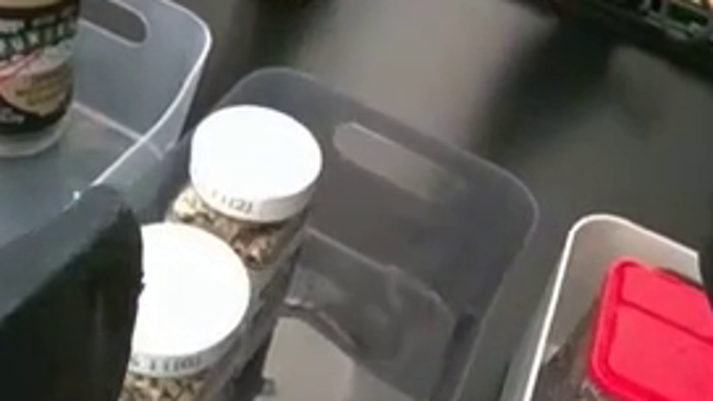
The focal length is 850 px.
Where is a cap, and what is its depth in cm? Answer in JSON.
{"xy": [192, 300], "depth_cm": 24.7}
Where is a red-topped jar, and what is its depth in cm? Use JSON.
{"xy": [630, 389], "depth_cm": 30.2}
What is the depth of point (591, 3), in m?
0.69
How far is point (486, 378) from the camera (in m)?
0.40
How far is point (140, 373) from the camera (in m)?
0.24
